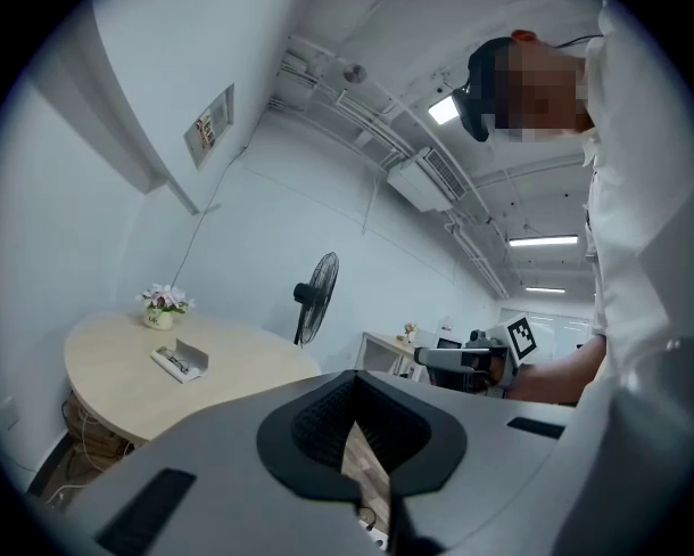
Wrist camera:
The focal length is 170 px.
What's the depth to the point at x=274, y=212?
5.8 feet.
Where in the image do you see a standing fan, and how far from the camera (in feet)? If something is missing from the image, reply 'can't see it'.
x=317, y=289, 4.5 feet
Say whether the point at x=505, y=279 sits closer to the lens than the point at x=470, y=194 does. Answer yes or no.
No.
